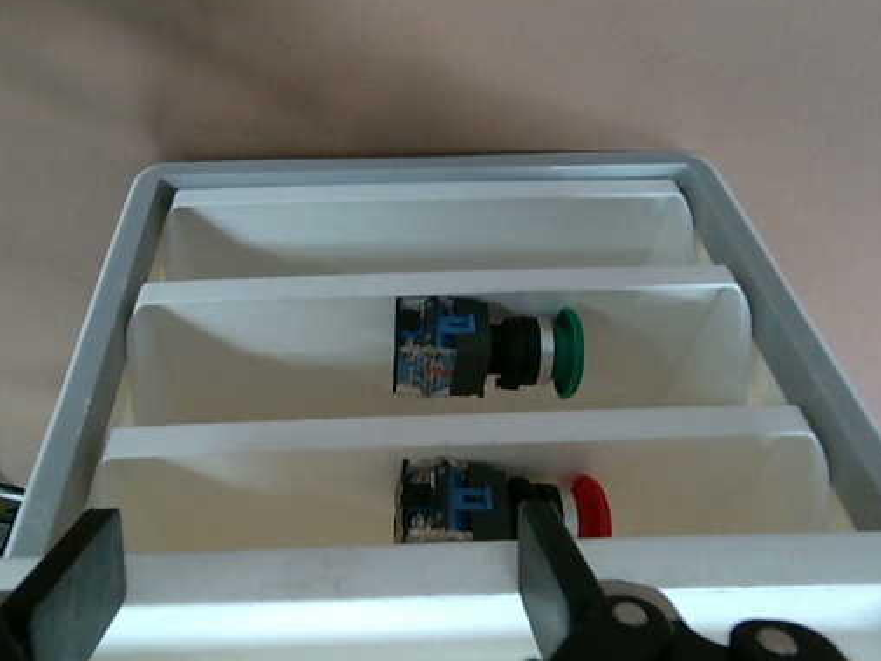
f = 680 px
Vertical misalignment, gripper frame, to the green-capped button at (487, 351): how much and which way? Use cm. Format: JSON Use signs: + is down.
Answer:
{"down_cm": -1.8}
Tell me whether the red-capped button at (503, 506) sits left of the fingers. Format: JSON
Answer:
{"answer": false}
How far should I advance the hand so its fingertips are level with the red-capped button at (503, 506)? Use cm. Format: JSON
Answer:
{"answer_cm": 7.8}
